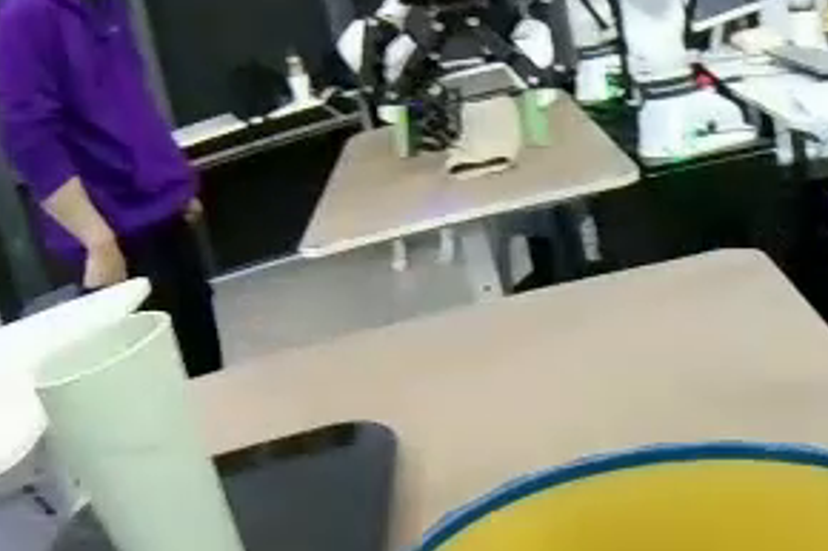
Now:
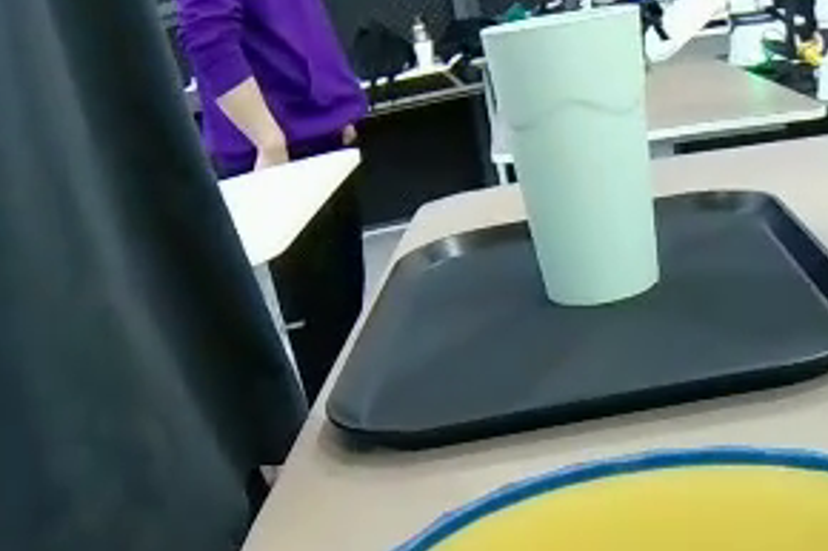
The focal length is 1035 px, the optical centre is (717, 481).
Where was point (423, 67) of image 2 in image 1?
[300, 101]
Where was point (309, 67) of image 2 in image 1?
[135, 154]
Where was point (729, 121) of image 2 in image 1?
[534, 196]
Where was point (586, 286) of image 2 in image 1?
out of view
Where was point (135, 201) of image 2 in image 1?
out of view
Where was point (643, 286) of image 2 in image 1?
out of view
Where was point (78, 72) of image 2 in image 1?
out of view
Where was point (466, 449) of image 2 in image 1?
out of view
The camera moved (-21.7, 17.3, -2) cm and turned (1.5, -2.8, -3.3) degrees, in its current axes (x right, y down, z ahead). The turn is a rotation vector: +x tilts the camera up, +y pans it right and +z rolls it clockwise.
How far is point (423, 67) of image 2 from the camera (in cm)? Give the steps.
Match in image 1: (300, 101)
Lens distortion: too large to triangulate
Depth by eye: about 383.1 cm
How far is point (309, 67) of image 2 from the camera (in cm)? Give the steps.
Match in image 1: (135, 154)
Lens distortion: too large to triangulate
Depth by eye: about 189.7 cm
